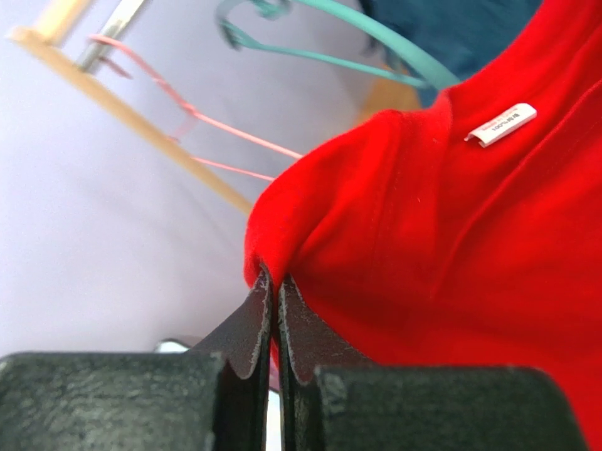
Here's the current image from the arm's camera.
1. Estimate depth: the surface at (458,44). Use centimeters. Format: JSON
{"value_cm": 68.0}
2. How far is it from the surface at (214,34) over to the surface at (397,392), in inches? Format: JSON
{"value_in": 28.9}
